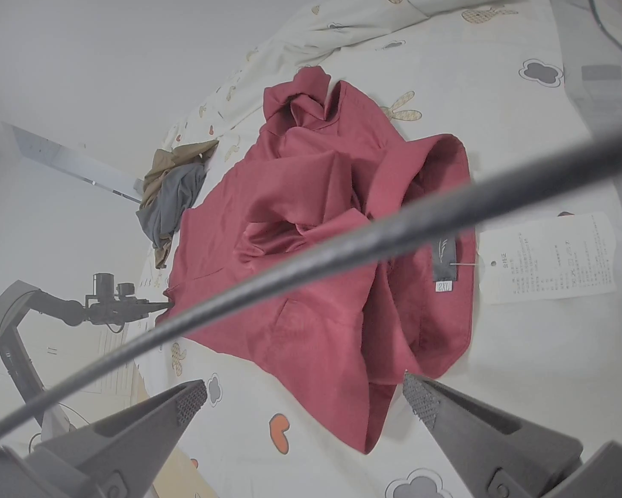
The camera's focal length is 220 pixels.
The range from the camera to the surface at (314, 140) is 25.8 centimeters.
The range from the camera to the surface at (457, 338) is 11.5 centimeters.
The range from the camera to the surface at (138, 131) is 129.1 centimeters.
